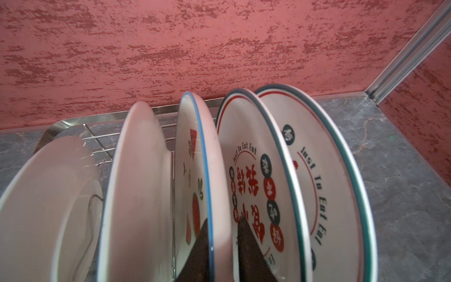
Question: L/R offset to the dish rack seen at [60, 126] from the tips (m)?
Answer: 0.216 meters to the left.

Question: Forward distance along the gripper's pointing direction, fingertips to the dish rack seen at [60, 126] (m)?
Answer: Approximately 0.138 meters.

